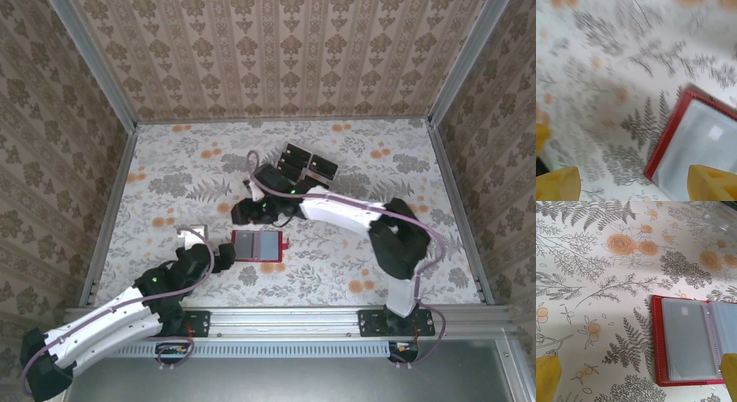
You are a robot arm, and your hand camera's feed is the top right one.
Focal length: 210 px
Within 3.9 cm, is the end effector aimed at the card holder at column 709, row 144? Reply YES or NO.
NO
How far in front of the tool tip does the card holder at column 709, row 144 sit along the tool axis, ignoring sideways offset, in centimeters?
7.2 cm
